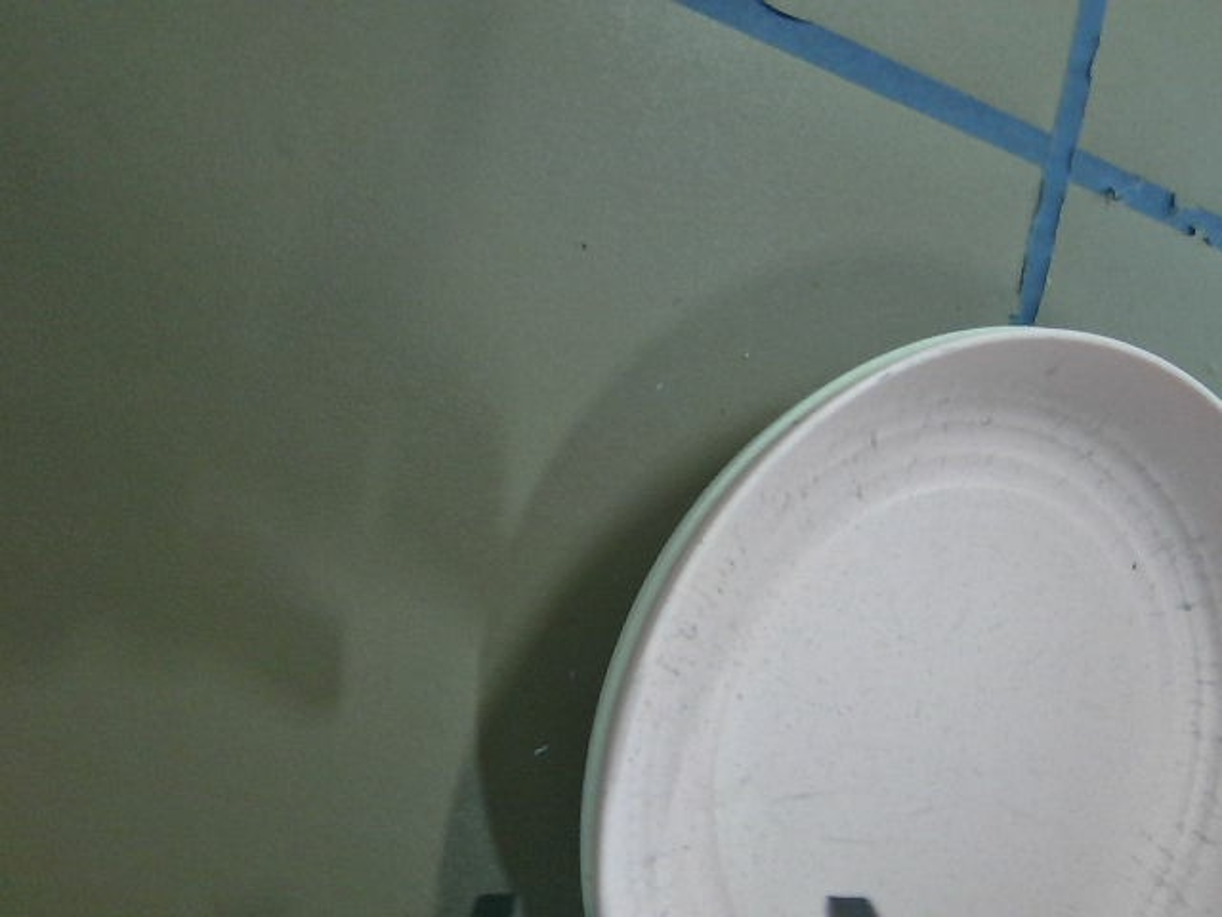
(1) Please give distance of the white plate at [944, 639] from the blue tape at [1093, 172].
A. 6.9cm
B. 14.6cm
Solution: B. 14.6cm
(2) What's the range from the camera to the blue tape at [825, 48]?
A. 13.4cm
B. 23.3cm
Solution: B. 23.3cm
